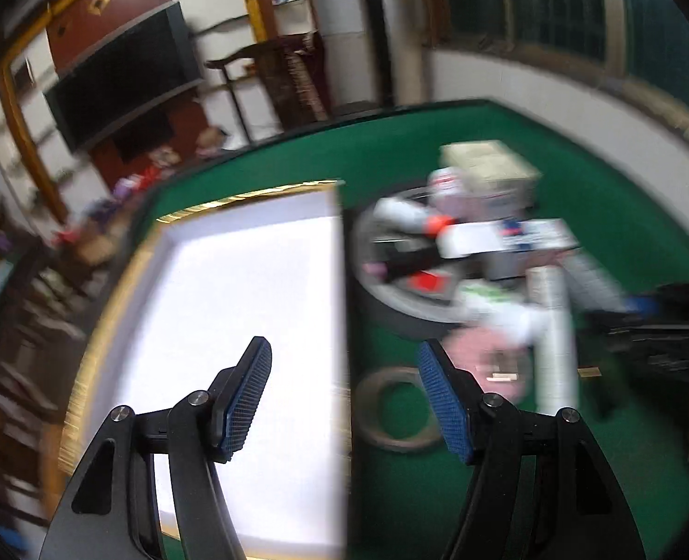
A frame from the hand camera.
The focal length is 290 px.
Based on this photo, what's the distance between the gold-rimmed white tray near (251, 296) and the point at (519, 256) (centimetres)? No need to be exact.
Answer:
23 cm
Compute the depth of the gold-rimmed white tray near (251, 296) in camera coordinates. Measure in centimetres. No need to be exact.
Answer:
25 cm
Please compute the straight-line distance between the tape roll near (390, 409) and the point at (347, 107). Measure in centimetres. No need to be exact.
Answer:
199 cm
